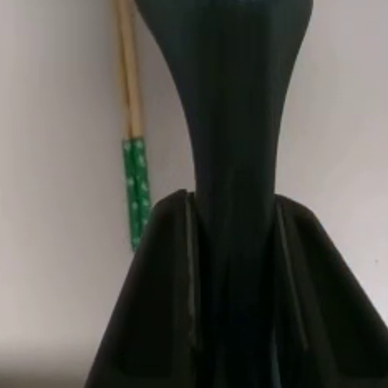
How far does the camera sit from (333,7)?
14.11 inches

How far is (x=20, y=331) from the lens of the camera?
37.0 cm

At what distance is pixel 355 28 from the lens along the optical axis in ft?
1.179

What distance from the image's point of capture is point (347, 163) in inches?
14.31

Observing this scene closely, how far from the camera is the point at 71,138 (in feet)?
1.214

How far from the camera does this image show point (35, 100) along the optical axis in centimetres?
36.9

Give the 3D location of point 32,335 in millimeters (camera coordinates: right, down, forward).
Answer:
(-112, 98, 370)

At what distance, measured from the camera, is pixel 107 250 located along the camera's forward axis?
370 millimetres

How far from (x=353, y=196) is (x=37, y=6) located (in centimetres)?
24.4

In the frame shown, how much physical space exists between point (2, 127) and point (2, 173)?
3.1cm

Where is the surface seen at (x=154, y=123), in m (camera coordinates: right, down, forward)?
(-0.026, -0.046, 0.366)

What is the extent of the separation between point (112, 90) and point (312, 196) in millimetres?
151

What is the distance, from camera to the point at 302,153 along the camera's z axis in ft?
1.196

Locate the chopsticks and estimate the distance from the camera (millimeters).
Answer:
[128, 112], 365 millimeters

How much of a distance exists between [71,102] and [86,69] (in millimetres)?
24
